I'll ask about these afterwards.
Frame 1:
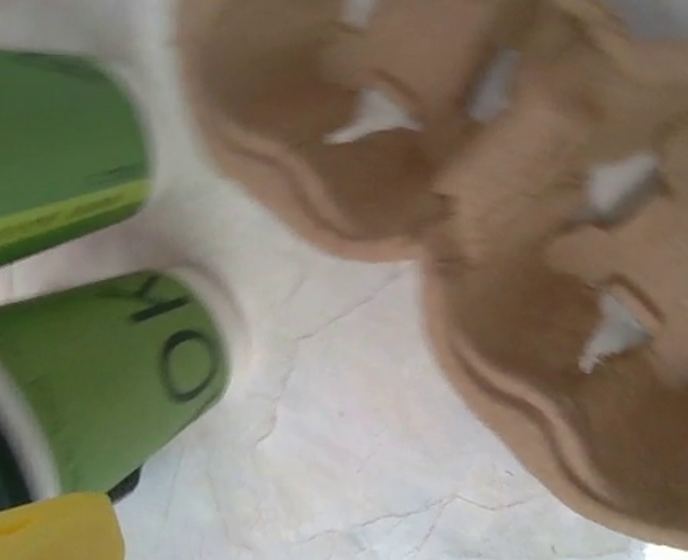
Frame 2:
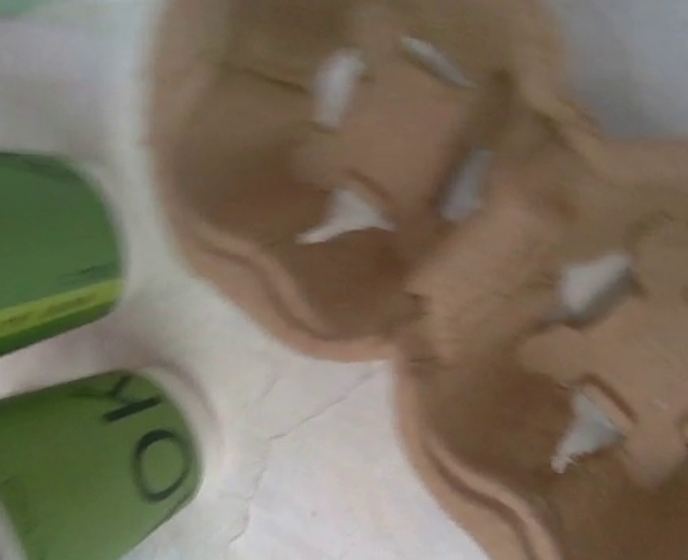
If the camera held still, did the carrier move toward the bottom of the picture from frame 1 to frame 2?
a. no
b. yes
b

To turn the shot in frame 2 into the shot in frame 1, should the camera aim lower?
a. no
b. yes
b

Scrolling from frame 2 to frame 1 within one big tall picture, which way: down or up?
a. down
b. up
a

